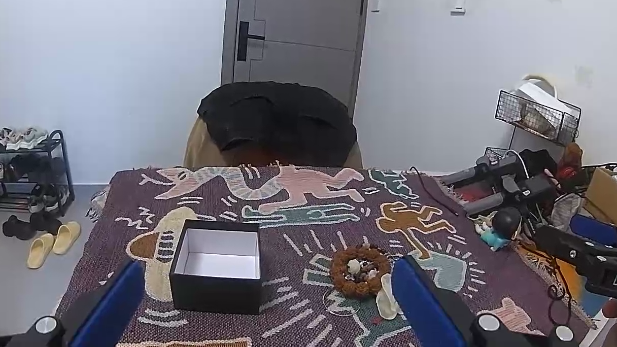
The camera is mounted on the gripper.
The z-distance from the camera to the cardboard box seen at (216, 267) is 424 millimeters.
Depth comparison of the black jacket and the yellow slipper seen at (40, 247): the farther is the yellow slipper.
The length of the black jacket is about 483 millimeters.
